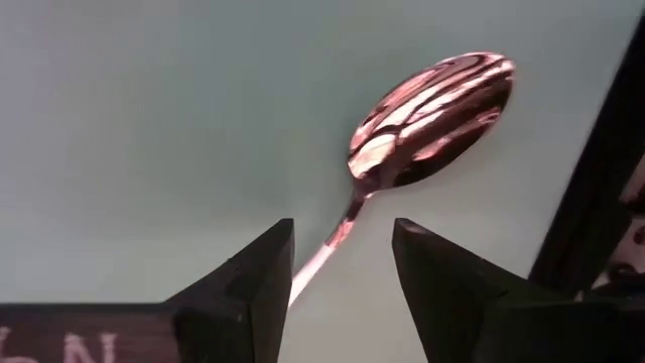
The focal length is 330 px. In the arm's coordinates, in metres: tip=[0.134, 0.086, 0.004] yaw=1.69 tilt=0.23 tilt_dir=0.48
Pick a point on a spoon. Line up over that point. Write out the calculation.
Spoon: pixel (435, 114)
Where the gripper would land: (347, 209)
Offset right in the image ≈ 0.025 m
Offset up in the image ≈ 0.037 m
Image right, in the arm's axes = (cos(yaw), sin(yaw)) = (cos(1.69), sin(1.69)) = (-0.119, 0.993)
Image up, in the arm's axes = (-sin(yaw), cos(yaw)) = (-0.993, -0.119)
Move = offset right × image right + offset up × image up = 0.025 × (-0.119, 0.993) + 0.037 × (-0.993, -0.119) = (-0.040, 0.020) m
New position = tip + move = (0.134, 0.086) + (-0.040, 0.020) = (0.094, 0.106) m
Length of the move = √((-0.040)² + 0.020²) = 0.045 m
Lined up before the move (within 0.02 m)? 0.045 ≥ 0.02, so no
